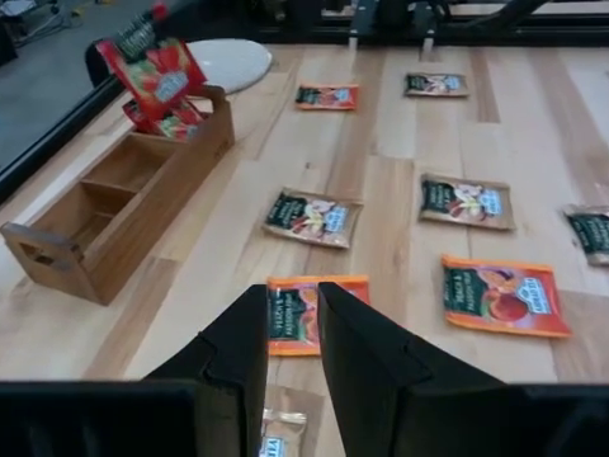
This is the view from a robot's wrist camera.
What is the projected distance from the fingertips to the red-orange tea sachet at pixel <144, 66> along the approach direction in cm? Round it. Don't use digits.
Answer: twenty-nine centimetres
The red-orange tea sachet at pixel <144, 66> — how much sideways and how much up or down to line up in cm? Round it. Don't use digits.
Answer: left by eleven centimetres, up by seven centimetres
